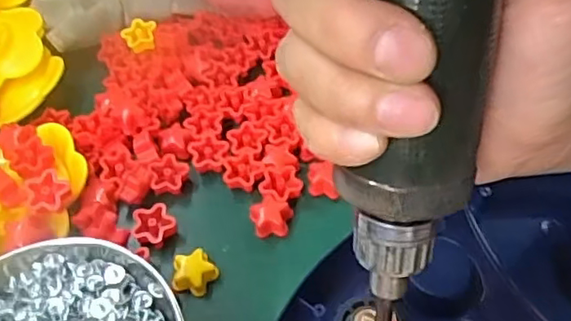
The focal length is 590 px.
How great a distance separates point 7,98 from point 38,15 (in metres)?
0.070

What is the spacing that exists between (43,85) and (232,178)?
15.9cm

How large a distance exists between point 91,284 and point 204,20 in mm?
230

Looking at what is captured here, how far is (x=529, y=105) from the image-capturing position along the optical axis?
0.560 ft

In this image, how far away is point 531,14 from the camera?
0.157 meters

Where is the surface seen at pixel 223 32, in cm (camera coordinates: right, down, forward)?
(-4.7, -9.7, 44.8)

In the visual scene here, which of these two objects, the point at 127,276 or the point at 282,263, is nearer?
the point at 127,276

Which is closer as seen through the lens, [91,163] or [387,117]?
[387,117]

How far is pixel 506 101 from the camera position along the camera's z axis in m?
0.172

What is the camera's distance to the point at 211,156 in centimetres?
38.2

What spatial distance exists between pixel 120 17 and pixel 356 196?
13.12 inches

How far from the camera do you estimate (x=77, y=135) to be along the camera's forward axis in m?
0.382

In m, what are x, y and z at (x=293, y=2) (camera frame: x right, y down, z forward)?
(0.002, -0.040, 0.151)

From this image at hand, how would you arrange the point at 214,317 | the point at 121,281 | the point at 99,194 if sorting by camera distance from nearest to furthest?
the point at 121,281 < the point at 214,317 < the point at 99,194

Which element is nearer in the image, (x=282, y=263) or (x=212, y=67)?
(x=282, y=263)

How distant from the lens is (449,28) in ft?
0.473

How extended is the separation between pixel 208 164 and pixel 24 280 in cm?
12.8

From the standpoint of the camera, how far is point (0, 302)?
29.5 cm

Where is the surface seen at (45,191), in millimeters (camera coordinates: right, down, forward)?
(-140, 18, 344)

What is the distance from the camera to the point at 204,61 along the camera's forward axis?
0.423 meters

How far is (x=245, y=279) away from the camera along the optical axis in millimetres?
344

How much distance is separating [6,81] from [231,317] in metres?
0.234

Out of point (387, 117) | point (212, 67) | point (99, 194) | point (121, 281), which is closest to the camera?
point (387, 117)
